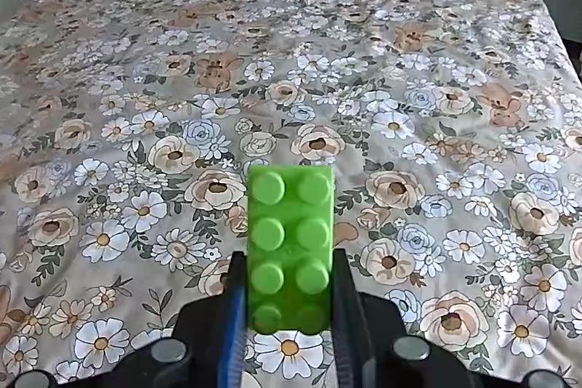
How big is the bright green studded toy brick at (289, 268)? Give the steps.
Actual span ≈ 4.1 cm
Endpoints: (289, 330), (290, 165)
Span in the image = √((290 - 289)² + (330 - 165)²) = 165 px
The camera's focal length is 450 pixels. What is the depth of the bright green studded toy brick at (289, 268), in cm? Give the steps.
Distance = focal length · actual span / span in the image = 450 · 4.1 / 165 = 11.2 cm
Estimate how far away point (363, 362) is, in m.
0.078
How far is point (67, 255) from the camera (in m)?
0.598
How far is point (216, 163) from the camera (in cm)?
74.7
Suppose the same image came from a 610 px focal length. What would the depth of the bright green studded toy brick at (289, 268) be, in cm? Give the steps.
Distance = focal length · actual span / span in the image = 610 · 4.1 / 165 = 15.2 cm
